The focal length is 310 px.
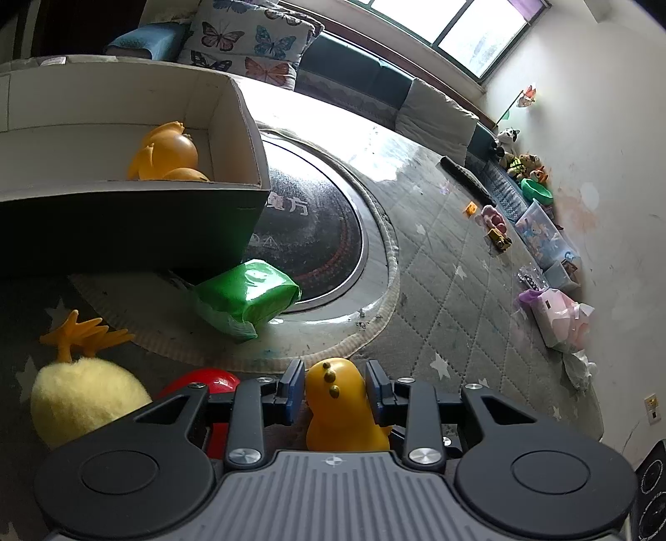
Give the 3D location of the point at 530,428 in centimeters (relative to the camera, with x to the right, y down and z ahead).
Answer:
(5.1, 3.6, 6.3)

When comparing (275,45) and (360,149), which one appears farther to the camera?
(275,45)

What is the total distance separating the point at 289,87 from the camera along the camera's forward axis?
125.5cm

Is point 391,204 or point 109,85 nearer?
point 109,85

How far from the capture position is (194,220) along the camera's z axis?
0.15 metres

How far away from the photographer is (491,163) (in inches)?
81.14

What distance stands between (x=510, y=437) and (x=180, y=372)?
156 mm

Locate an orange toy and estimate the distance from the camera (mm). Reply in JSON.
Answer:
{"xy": [167, 150], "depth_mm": 163}

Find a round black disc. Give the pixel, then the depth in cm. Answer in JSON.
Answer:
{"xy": [316, 233], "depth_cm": 27.8}

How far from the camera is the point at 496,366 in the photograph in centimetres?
29.4

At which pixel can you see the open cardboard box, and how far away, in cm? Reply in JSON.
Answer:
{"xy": [125, 216], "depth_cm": 12.4}

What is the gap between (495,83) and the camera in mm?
2193

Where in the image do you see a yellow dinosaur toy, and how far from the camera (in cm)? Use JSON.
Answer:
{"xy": [336, 400], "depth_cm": 13.2}

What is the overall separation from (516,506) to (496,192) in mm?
2421

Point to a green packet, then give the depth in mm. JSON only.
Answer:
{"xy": [245, 295], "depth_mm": 163}

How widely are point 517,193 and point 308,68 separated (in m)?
1.62

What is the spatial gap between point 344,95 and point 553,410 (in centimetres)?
187.5

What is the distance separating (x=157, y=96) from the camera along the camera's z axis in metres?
0.22

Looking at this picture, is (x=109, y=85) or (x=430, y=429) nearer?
(x=430, y=429)

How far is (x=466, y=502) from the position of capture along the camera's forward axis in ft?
0.15

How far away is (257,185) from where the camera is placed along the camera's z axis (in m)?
0.16

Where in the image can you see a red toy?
[204,378]

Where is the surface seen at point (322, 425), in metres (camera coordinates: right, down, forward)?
(-0.006, 0.063, 0.135)
